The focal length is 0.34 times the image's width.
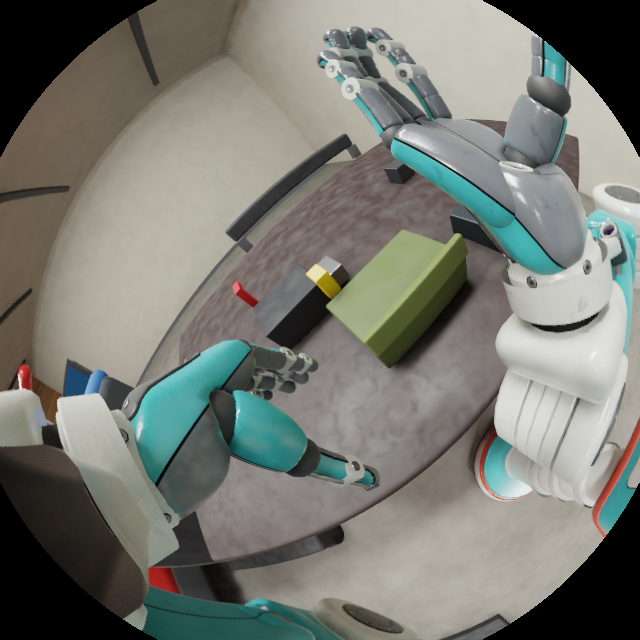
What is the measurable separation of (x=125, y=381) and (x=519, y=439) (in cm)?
761.8

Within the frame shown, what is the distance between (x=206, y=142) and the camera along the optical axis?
2.905 meters

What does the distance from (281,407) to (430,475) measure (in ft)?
3.094

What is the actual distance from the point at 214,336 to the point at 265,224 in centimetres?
386.3

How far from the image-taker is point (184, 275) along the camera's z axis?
4.210 metres

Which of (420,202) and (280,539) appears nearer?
(280,539)

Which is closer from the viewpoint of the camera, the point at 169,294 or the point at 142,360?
the point at 169,294

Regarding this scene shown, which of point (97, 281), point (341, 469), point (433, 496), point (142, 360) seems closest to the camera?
point (341, 469)

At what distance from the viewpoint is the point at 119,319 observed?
12.216 ft

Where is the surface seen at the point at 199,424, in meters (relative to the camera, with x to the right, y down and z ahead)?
(-0.028, 0.024, 0.040)

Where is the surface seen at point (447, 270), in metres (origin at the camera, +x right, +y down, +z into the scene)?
(0.149, -0.058, 0.218)

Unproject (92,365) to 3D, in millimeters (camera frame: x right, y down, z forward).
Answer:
(-6558, 1312, 3633)

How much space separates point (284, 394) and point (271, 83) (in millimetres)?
5295

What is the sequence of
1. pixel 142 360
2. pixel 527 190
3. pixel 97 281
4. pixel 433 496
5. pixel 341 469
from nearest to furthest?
pixel 527 190
pixel 341 469
pixel 433 496
pixel 97 281
pixel 142 360

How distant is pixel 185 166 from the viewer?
9.810 feet

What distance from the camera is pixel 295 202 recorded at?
142.69 inches

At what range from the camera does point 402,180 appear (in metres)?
0.465

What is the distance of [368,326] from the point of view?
10.23 inches

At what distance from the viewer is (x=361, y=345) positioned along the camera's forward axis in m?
0.317

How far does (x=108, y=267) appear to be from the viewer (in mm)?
3068

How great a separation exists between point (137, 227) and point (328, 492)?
17.278 ft

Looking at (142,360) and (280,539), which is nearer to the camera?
(280,539)

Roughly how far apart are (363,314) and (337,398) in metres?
0.124
